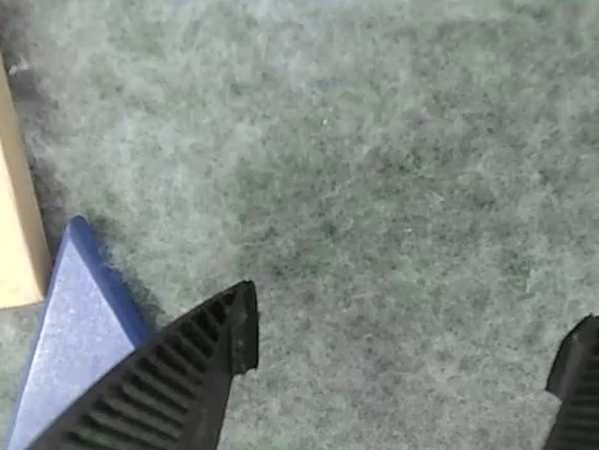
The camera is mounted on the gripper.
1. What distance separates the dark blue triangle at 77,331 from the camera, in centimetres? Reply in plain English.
It's 12.7 centimetres away.
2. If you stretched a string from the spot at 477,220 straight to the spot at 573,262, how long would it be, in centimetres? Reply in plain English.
About 2.4 centimetres apart.
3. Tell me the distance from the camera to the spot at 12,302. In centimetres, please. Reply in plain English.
It's roughly 12.4 centimetres from the lens.
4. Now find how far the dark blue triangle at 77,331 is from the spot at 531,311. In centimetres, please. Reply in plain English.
Roughly 10.3 centimetres.
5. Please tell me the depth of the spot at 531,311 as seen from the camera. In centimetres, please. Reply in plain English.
That's 13.5 centimetres.
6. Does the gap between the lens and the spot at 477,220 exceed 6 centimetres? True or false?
true
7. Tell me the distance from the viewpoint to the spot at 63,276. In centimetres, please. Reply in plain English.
12.3 centimetres or so.
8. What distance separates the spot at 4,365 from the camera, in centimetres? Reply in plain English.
13.7 centimetres or so.
